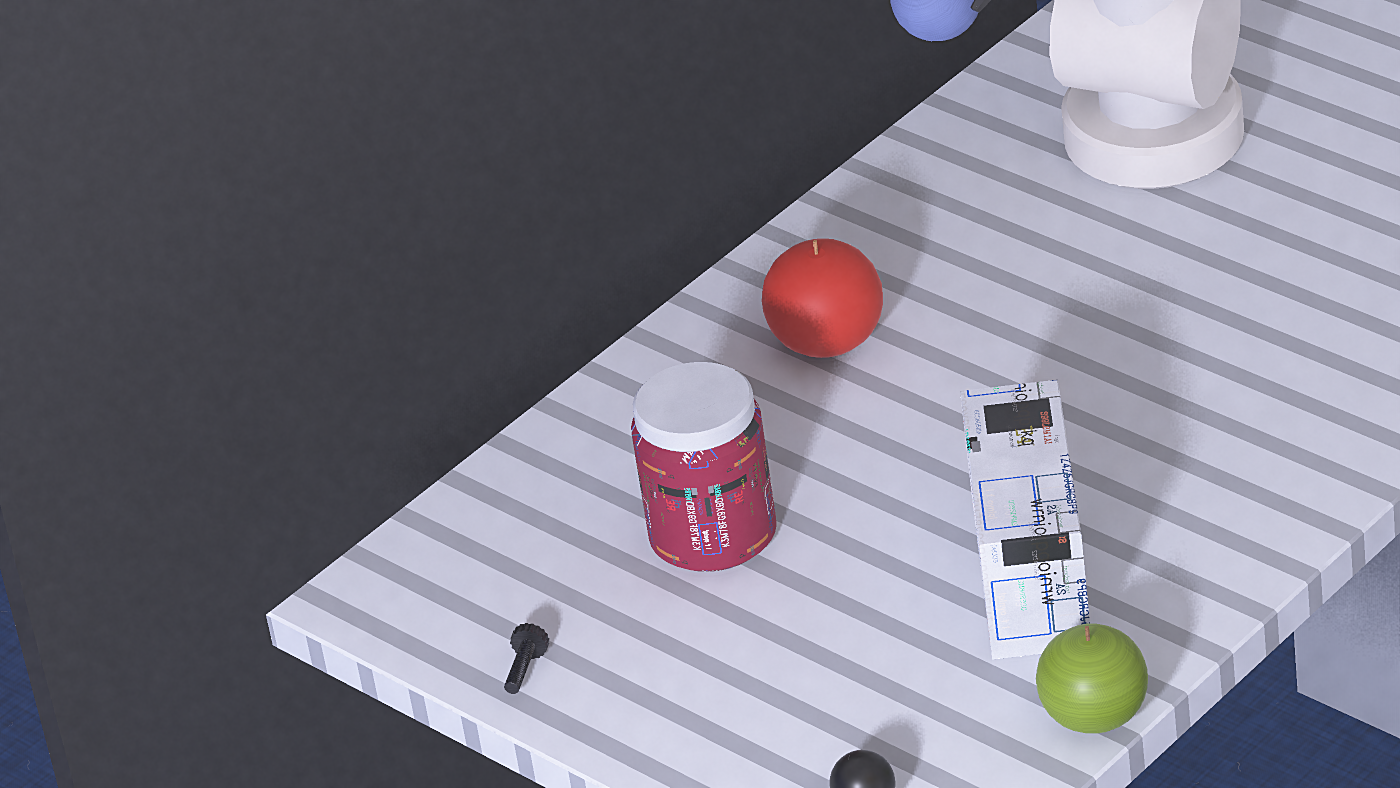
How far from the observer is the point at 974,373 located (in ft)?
11.264

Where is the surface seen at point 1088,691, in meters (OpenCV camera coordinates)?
(0.234, 0.179, 3.100)

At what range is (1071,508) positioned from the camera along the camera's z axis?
124.57 inches

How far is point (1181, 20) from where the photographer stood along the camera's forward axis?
350.1cm

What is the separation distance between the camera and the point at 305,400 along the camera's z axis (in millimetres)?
3679

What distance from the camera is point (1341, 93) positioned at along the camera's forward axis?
3634mm

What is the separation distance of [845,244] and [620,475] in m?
0.221

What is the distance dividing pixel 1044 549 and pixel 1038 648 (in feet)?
0.261

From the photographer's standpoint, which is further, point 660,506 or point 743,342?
point 743,342

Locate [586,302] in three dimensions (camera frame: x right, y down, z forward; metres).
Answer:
(-0.086, -0.069, 3.891)

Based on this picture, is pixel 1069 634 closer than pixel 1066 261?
Yes

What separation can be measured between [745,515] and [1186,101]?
48.5cm

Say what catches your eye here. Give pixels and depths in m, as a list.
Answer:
- bolt [526, 650]: 3.241 m
- jar [703, 467]: 3.244 m

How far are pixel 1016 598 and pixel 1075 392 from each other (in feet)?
0.881

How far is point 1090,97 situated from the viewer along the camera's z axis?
3.606 m

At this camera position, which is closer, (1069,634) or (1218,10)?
(1069,634)

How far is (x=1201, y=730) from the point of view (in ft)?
14.497

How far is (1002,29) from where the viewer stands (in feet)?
13.740
